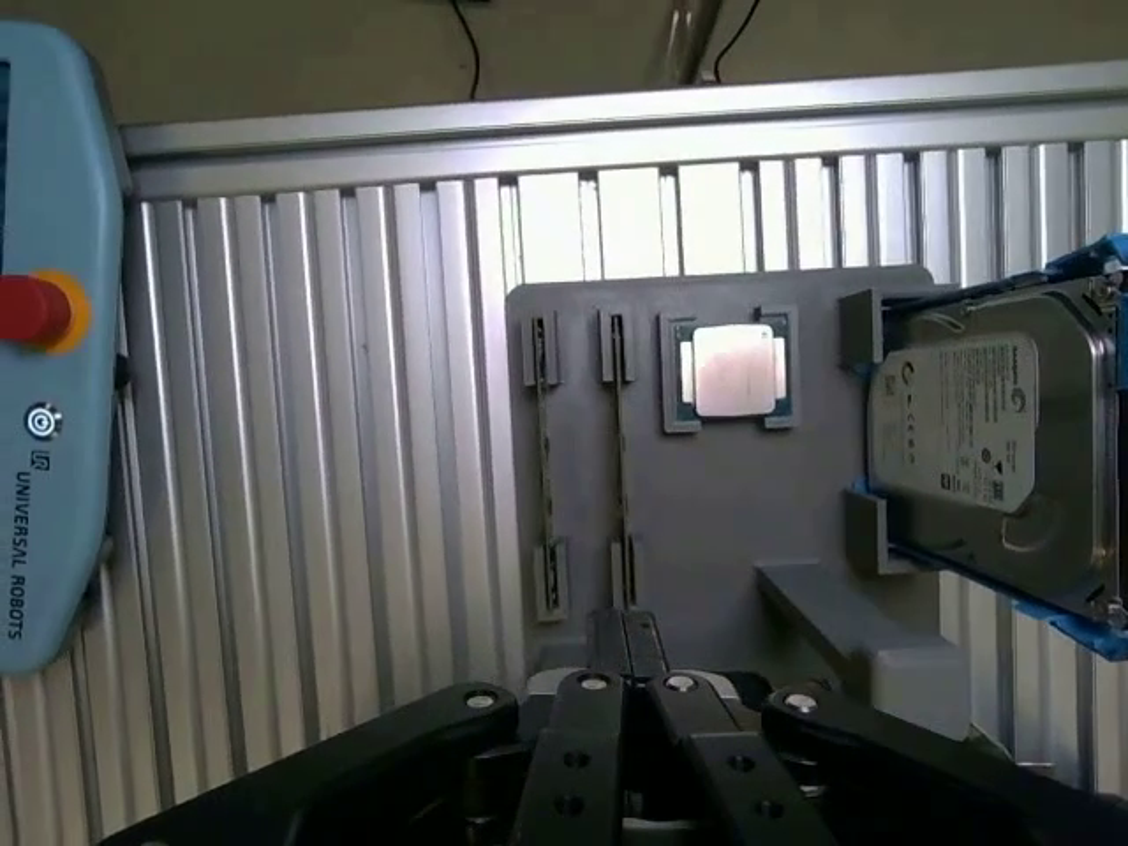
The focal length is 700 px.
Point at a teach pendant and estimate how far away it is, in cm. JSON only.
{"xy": [44, 355], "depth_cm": 30.5}
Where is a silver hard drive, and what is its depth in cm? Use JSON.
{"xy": [996, 452], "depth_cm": 23.6}
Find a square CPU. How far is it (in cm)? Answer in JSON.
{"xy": [734, 376], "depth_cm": 32.4}
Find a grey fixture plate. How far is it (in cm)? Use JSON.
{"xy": [704, 531], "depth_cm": 34.1}
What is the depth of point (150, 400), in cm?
35.0
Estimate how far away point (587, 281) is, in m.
0.338
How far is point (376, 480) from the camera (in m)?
0.351
